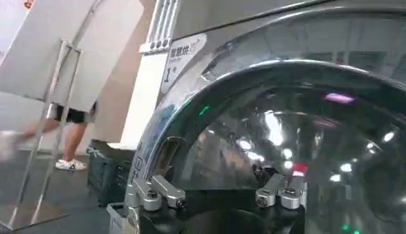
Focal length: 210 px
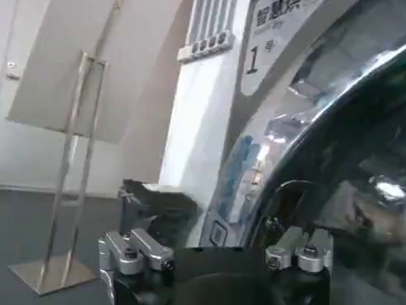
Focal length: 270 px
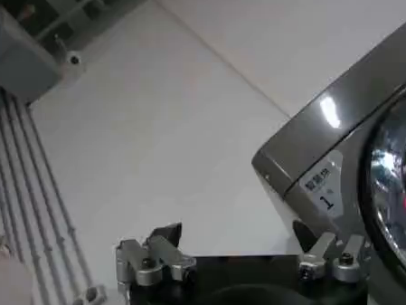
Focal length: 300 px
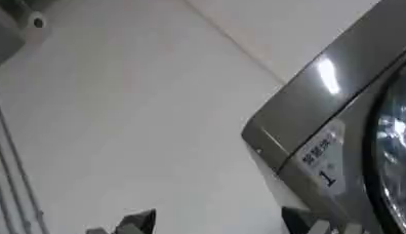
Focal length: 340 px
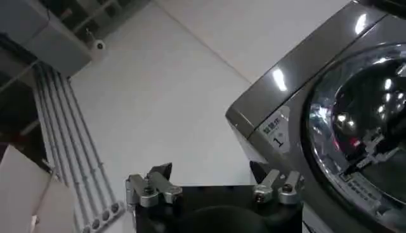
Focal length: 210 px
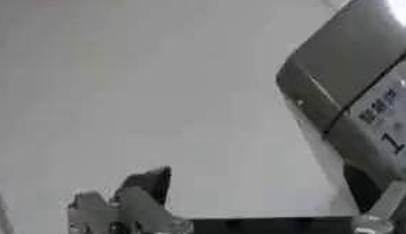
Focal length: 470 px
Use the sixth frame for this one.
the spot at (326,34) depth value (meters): 0.73
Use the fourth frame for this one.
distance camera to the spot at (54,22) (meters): 2.63
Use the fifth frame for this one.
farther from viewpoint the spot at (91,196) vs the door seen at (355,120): spot at (91,196)
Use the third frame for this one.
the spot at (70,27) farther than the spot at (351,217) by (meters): 2.35
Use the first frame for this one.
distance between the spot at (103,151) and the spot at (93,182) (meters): 0.31
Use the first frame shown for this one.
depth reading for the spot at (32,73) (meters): 1.14
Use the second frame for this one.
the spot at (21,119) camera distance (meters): 1.12
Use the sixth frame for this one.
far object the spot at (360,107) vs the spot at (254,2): spot at (254,2)
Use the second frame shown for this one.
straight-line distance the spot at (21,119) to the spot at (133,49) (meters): 0.62
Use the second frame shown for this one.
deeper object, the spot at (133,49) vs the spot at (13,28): spot at (13,28)
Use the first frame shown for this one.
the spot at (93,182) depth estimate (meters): 1.61
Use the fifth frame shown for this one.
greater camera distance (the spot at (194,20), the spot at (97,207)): spot at (194,20)
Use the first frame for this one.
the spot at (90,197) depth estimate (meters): 1.56
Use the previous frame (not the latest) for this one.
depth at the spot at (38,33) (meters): 2.15
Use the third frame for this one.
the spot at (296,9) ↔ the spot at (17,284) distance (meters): 2.24
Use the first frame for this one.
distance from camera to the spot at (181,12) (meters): 0.46
